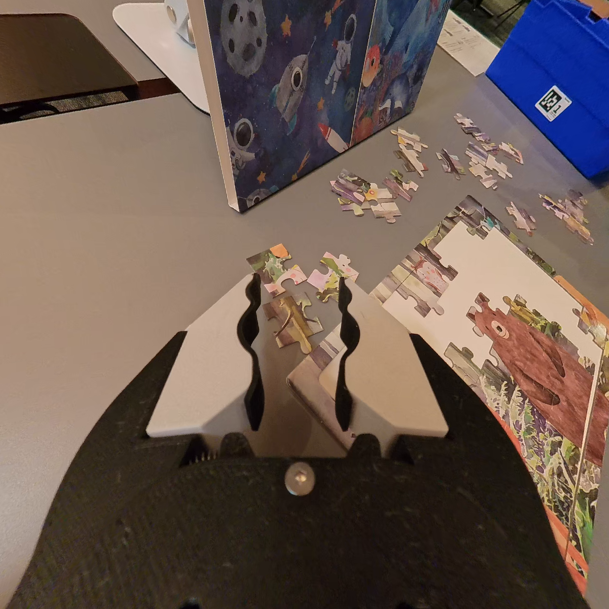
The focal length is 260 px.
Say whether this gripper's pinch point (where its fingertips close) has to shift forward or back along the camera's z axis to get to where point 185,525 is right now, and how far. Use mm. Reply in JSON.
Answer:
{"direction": "back", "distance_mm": 109}

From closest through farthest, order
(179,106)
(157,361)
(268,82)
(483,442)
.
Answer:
(483,442) < (157,361) < (268,82) < (179,106)

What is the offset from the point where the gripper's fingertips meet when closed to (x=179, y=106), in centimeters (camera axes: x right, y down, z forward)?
(-10.8, -15.6, 6.8)

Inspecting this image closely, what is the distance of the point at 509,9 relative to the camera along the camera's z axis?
343.5cm

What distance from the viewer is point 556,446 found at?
19.1 centimetres

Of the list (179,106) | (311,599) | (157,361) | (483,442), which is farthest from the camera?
(179,106)

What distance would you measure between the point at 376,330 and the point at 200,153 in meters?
0.206

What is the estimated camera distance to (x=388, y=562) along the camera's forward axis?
41mm

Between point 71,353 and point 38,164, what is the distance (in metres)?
0.132

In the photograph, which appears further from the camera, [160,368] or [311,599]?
[160,368]

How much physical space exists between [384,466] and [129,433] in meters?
0.059

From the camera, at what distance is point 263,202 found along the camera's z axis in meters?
0.206

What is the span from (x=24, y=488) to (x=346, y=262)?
212 millimetres

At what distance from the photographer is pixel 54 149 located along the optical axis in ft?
0.565

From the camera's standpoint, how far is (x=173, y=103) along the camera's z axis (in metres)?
0.221

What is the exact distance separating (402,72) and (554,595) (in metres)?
0.366

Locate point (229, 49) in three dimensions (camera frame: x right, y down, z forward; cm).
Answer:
(-3.7, -12.5, 12.5)

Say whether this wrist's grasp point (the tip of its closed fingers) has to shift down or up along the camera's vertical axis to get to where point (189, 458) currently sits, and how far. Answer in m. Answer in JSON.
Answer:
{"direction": "down", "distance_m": 0.049}

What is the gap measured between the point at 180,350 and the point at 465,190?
1.135ft

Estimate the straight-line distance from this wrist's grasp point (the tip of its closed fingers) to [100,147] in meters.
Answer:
0.179

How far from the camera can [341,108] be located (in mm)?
218

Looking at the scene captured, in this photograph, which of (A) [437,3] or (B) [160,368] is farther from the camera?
(A) [437,3]

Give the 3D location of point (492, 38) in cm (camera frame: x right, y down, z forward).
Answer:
(212.6, -300.7, 288.6)

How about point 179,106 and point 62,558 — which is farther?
point 179,106

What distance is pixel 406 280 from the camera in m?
0.216

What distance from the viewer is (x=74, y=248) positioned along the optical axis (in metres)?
0.151

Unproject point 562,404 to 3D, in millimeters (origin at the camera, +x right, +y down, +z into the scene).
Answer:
(212, 82, 210)
